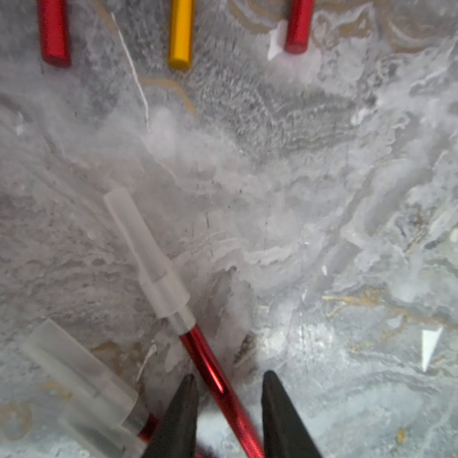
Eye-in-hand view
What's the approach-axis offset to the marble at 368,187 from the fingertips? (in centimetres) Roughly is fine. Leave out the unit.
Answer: 3
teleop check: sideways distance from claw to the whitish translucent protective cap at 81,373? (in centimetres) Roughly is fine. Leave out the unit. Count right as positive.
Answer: -5
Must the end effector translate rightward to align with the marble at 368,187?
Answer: yes
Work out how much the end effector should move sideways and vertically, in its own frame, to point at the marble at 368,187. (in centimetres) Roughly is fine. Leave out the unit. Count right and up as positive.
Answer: 5, 6
